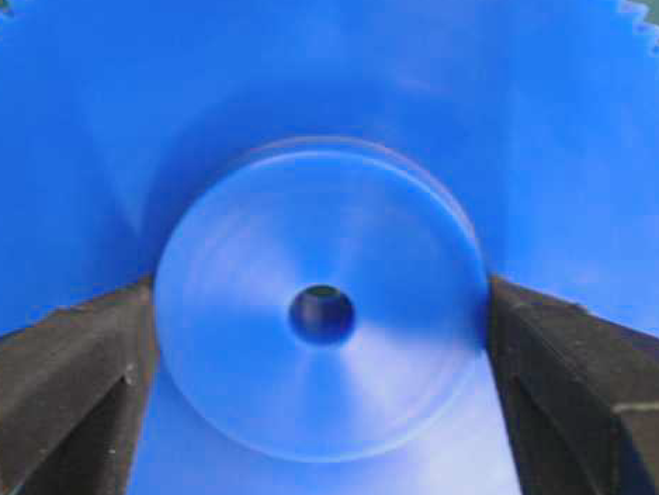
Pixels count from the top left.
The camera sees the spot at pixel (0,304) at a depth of 18 centimetres.
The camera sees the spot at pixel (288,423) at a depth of 17 centimetres.
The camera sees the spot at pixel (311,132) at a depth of 17 centimetres.
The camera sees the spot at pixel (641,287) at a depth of 18 centimetres.
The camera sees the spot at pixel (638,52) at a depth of 16 centimetres.
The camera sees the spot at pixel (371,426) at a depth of 17 centimetres.
